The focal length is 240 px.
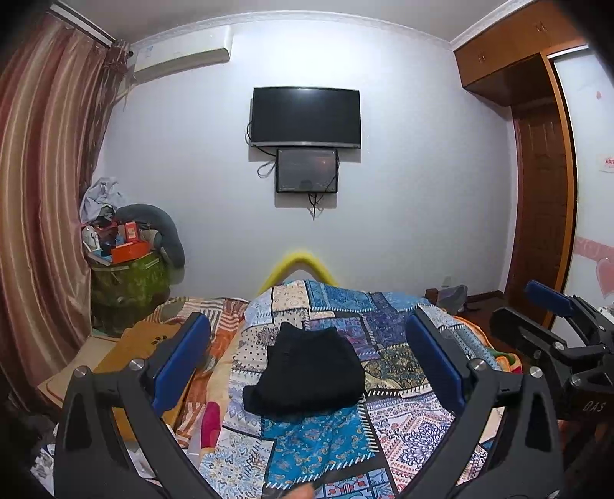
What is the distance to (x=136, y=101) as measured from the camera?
1.237 m

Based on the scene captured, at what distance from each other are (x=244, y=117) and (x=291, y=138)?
1.240 ft

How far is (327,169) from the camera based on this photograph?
143.9cm

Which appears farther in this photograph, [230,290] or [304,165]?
[230,290]

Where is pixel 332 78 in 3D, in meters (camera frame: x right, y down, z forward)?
(0.176, -1.202, 1.349)

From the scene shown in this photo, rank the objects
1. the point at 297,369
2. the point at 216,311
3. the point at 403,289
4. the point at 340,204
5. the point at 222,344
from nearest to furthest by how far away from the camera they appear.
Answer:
the point at 297,369, the point at 222,344, the point at 216,311, the point at 340,204, the point at 403,289

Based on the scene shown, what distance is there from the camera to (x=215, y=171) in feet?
4.760

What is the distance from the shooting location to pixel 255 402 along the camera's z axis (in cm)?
42.3

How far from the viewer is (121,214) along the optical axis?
1.235 m

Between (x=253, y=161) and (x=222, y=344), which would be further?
(x=253, y=161)

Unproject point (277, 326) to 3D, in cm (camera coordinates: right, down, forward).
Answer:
(-10.0, 25.6, 74.5)

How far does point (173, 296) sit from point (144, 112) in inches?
58.80

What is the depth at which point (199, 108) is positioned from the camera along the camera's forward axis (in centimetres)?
133.1

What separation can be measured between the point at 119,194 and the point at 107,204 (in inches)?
6.24

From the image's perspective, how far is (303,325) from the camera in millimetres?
746

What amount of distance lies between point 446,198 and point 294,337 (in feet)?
5.346

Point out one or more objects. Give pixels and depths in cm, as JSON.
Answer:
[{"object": "wall-mounted television", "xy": [306, 116], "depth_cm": 135.1}]

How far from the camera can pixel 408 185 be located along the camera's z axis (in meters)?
1.573
